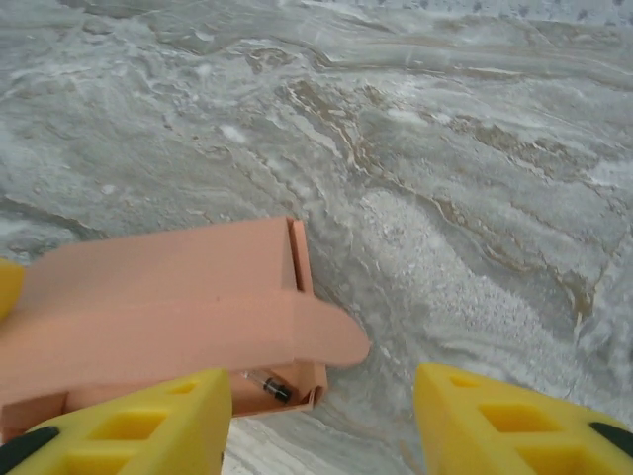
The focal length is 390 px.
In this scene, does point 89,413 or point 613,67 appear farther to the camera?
point 613,67

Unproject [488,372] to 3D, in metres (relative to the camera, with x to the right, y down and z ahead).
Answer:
(0.098, 0.078, 0.221)

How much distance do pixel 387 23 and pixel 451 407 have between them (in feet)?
1.536

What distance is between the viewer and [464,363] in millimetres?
225

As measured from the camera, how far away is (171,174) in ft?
1.057

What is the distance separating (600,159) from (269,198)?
268 mm

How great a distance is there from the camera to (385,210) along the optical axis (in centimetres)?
29.1

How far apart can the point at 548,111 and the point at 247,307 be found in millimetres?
342

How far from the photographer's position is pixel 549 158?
31.2 cm

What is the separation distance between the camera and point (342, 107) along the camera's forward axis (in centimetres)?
36.1

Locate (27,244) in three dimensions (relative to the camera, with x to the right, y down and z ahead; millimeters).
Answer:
(-219, 5, 288)

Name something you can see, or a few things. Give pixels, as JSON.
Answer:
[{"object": "box", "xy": [149, 297]}]

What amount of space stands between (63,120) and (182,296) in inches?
12.89

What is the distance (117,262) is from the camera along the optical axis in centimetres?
19.1

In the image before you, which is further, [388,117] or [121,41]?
[121,41]

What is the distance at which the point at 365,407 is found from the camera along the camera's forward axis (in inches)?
8.43

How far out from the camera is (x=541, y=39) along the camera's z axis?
41.0cm

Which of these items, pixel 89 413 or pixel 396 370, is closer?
pixel 89 413
